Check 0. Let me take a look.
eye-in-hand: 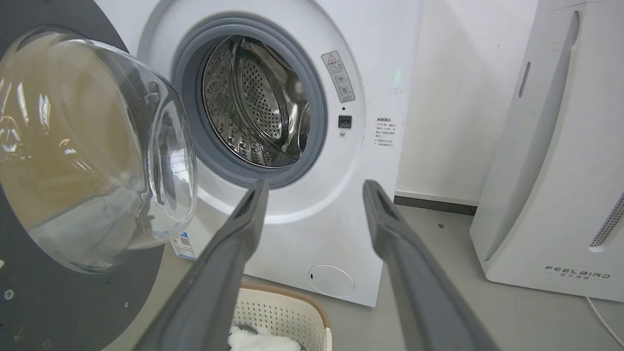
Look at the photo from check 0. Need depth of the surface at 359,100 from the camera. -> 0.386 m
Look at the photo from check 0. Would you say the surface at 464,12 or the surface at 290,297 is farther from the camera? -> the surface at 464,12
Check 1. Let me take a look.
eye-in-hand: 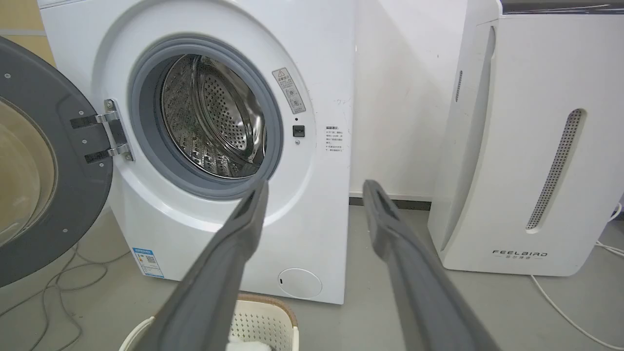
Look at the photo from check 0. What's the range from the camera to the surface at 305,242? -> 0.542 m
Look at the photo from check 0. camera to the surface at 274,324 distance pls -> 0.518 m
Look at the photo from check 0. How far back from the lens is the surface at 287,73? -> 0.770 m
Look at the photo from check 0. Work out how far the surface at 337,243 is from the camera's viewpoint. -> 0.516 m
